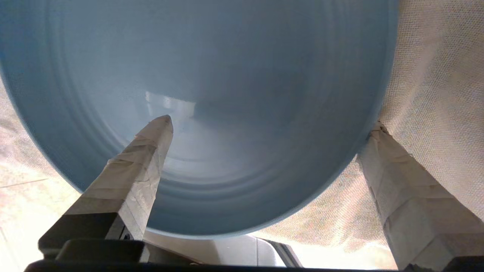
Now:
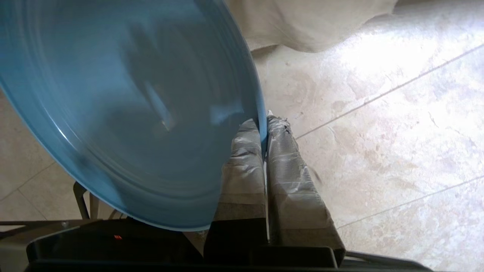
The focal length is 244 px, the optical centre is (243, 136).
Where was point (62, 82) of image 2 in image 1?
out of view
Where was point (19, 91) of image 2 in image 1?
out of view
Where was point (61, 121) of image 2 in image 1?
out of view
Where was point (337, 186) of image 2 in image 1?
out of view
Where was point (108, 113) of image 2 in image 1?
out of view
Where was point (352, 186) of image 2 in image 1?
out of view
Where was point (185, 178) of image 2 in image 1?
out of view
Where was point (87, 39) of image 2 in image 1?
out of view
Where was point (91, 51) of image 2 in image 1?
out of view
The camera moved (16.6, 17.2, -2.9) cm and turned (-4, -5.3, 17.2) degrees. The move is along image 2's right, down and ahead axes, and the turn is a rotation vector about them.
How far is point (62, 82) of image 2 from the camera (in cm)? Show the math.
Match in image 1: out of view, so can't triangulate
Depth by eye: about 17.8 cm
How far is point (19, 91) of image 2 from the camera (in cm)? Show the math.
Match in image 1: out of view, so can't triangulate
Depth by eye: about 16.4 cm
